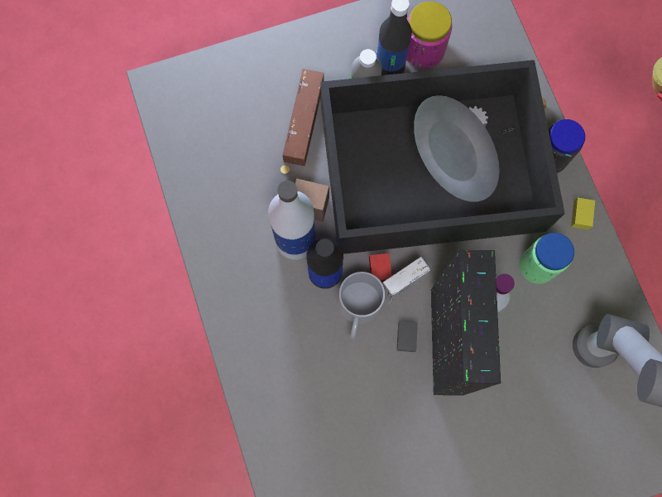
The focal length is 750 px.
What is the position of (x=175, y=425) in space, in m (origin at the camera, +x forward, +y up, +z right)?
(2.036, -0.477, -0.421)

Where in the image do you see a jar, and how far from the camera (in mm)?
(546, 258), 1306 mm

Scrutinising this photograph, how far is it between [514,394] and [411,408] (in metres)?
0.189

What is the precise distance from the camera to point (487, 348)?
42.56 inches

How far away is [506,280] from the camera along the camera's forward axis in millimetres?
1185

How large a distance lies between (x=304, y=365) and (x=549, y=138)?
23.86 inches

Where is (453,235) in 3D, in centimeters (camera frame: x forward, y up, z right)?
(139.0, 2.4, 22.5)

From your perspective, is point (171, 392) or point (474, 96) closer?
point (474, 96)

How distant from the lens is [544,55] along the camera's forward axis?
2309mm

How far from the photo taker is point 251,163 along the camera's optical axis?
4.844 ft

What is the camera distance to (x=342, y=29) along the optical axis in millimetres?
1549

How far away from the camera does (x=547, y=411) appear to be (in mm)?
1362

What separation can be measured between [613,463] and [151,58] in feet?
5.637

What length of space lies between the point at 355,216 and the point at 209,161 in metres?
0.306

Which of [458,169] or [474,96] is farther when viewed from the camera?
[474,96]

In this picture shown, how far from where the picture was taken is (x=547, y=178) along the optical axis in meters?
1.360

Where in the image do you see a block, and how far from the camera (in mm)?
[407,336], 1371 mm

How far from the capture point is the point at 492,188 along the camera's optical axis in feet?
4.660

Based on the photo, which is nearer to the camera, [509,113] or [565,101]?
[509,113]
